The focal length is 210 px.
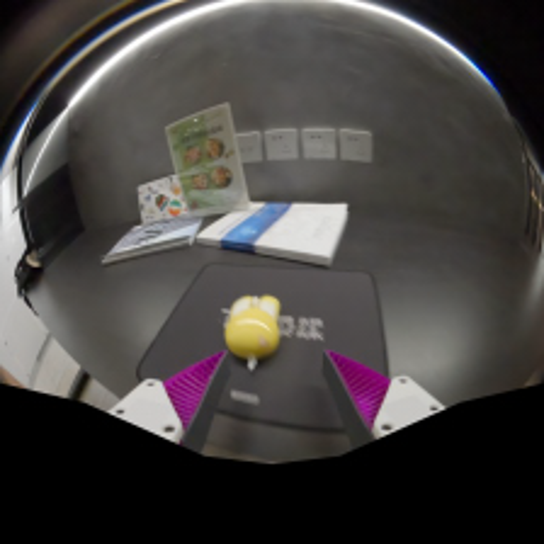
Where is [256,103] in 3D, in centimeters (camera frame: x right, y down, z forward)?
(-4.5, -47.0, 45.2)

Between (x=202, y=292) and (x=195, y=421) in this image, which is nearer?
(x=195, y=421)

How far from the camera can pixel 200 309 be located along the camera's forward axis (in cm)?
30.2

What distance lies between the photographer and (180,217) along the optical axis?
2.087 ft

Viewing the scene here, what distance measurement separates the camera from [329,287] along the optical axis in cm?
31.7

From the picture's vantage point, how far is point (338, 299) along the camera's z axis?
0.294 meters

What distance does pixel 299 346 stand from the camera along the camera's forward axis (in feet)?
0.785

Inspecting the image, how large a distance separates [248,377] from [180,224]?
513mm

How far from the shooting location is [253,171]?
58.0cm

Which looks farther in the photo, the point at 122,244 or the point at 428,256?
the point at 122,244

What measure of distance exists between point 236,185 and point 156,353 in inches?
18.11

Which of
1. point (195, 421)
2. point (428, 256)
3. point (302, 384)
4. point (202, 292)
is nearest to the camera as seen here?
point (195, 421)

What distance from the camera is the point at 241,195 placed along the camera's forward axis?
554 millimetres

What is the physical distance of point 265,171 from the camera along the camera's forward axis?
0.575m

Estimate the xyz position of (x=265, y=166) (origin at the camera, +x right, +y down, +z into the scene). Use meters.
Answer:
(-0.019, -0.305, 0.565)

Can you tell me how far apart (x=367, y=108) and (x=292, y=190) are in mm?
347

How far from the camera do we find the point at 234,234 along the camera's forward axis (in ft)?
1.469

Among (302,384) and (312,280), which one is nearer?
(302,384)

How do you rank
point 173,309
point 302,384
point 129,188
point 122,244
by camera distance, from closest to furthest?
point 302,384 → point 173,309 → point 122,244 → point 129,188

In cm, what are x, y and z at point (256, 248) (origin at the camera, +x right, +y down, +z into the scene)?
(-3.1, -4.3, 41.0)

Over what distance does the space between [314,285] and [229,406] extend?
0.214 m

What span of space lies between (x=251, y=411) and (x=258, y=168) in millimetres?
593

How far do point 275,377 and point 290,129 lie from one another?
0.571 m
